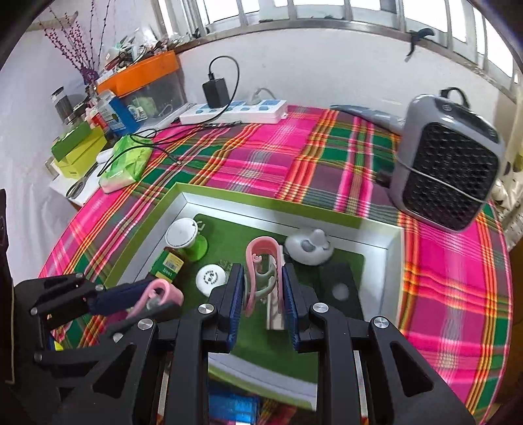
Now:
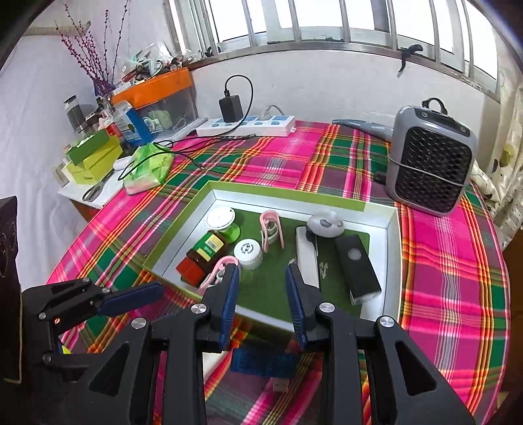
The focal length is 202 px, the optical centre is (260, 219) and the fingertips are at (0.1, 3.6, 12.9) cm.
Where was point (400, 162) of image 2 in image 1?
[412, 167]
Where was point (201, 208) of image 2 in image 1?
[170, 213]
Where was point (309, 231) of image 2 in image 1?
[286, 254]
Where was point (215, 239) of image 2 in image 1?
[174, 259]
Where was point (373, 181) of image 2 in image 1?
[375, 182]
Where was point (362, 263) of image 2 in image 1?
[348, 306]
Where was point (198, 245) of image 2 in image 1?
[156, 266]
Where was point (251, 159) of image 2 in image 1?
[232, 152]
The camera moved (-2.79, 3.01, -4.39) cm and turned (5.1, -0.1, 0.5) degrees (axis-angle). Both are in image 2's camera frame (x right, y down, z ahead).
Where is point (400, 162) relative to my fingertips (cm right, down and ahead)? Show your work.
Same point in image 1: (412, 167)
Lens distortion: too large to triangulate
Estimated depth ≈ 18.6 cm
Right of the camera ≈ 16.3 cm
Down from the camera ≈ -6.6 cm
Offset = (right, down, depth) − fingertips = (16.3, -6.6, 18.6) − (0.1, 3.6, 12.9) = (16.2, -10.2, 5.7) cm
Would the fingertips close on that exact spot? no
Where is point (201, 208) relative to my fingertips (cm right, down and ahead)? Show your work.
Same point in image 1: (170, 213)
Lens distortion: too large to triangulate
Estimated depth ≈ 26.1 cm
Right of the camera ≈ -7.8 cm
Down from the camera ≈ -1.5 cm
Offset = (right, down, depth) − fingertips = (-7.8, -1.5, 26.1) − (0.1, 3.6, 12.9) = (-7.9, -5.1, 13.2) cm
Would the fingertips close on that exact spot? no
